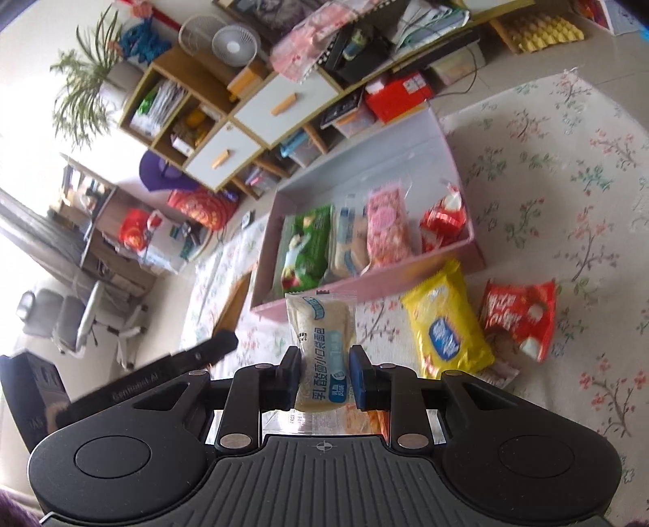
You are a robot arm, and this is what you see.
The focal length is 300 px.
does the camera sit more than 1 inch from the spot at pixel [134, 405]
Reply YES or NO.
YES

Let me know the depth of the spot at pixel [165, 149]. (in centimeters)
113.7 centimeters

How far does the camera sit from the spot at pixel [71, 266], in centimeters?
191.6 centimeters

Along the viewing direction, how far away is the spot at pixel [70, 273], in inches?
74.5 inches

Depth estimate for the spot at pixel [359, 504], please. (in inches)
1.6 inches

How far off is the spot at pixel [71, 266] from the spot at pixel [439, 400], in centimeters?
287.2 centimeters

